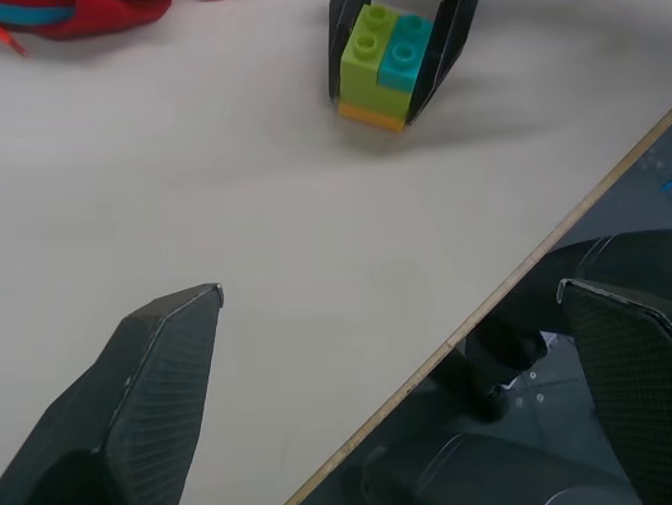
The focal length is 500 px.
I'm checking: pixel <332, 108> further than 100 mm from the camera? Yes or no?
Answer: Yes.
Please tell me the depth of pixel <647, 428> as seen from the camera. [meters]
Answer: 0.073 m.
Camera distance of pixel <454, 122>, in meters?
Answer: 0.220 m.
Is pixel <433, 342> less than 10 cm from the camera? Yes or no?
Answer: No.
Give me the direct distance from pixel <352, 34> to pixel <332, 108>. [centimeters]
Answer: 3.2 cm.
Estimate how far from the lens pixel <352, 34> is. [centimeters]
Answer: 20.6 cm.
